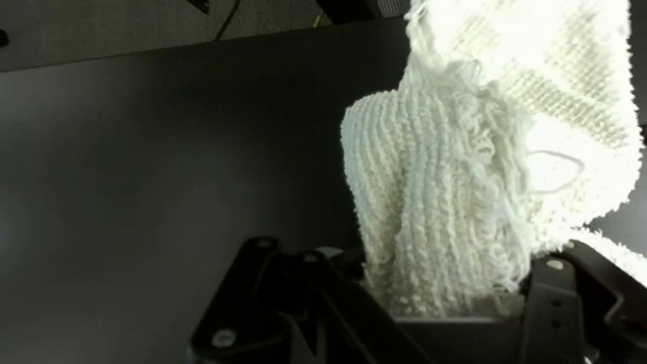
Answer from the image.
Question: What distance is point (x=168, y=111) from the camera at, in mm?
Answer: It's roughly 308 millimeters from the lens.

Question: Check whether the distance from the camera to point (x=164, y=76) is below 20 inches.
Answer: Yes.

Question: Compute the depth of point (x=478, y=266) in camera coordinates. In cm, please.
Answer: Maybe 11.7 centimeters.

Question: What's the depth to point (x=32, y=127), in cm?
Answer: The depth is 36.6 centimeters.

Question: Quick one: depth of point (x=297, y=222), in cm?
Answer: 26.9 centimeters from the camera.

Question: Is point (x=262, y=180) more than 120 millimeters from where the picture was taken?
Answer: Yes.

